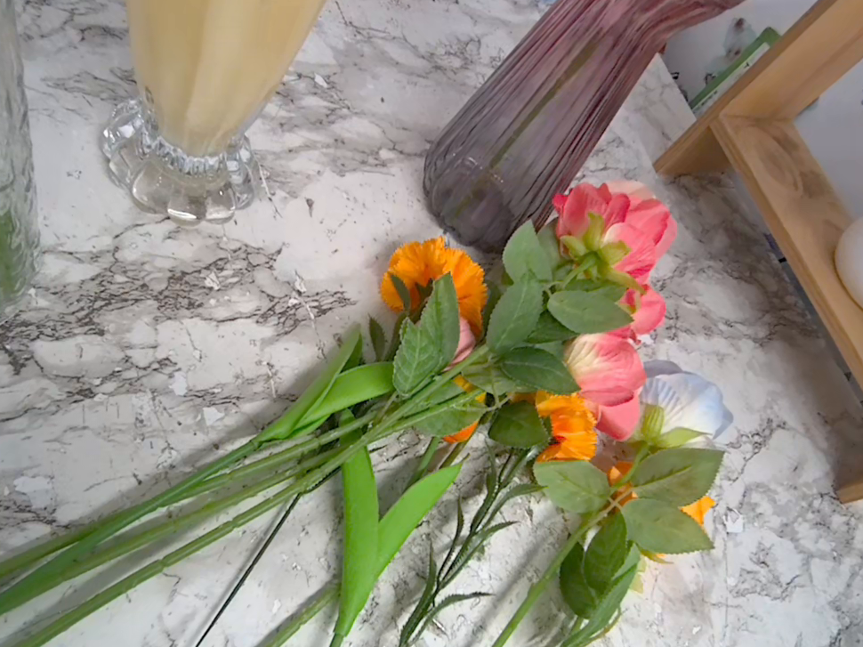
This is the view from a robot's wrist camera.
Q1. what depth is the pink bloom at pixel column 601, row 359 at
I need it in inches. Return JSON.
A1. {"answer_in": 14}

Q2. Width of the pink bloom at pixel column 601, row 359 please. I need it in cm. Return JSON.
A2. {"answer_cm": 4}

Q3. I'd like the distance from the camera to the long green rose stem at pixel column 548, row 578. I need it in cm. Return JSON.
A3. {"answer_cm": 37}

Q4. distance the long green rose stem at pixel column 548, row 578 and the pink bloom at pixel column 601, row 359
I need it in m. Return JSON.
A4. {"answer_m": 0.13}

